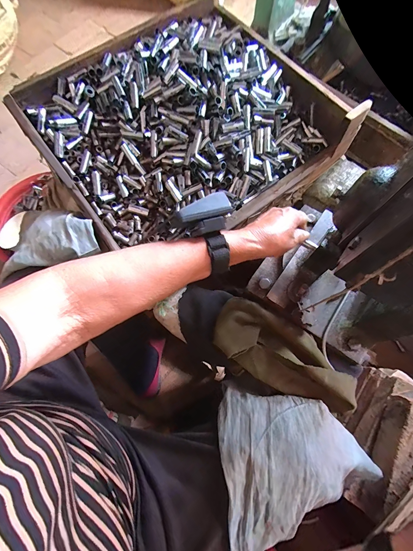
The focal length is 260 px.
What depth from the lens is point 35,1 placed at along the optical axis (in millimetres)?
1372

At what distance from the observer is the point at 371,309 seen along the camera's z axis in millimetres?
372

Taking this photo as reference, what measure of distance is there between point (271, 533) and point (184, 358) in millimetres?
548

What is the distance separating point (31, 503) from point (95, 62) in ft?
1.992

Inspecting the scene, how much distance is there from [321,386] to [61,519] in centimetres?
34.6

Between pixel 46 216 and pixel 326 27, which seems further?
pixel 326 27

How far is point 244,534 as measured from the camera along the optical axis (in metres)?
0.306

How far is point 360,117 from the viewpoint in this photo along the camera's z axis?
407 millimetres

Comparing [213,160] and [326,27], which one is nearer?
[213,160]

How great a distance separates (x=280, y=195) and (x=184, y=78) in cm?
25.4

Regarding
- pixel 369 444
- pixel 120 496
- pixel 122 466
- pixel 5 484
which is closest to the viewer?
pixel 5 484

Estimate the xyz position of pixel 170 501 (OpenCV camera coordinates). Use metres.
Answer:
(-0.047, 0.302, 0.328)

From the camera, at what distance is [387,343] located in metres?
0.800

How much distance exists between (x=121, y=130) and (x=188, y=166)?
0.450ft

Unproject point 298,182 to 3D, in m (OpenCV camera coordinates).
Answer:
(0.157, -0.156, 0.445)

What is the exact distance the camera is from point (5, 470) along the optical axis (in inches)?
7.47

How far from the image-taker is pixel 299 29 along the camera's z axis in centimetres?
65.0

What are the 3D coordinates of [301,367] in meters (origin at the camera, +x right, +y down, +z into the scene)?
(0.145, 0.141, 0.378)

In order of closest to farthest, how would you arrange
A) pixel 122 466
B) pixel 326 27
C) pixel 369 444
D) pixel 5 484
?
pixel 5 484 → pixel 122 466 → pixel 369 444 → pixel 326 27

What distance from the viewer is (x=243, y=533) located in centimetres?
30.6

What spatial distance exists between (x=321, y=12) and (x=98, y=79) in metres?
0.527

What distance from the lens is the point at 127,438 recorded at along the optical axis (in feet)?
1.275

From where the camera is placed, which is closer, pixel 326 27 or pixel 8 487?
pixel 8 487
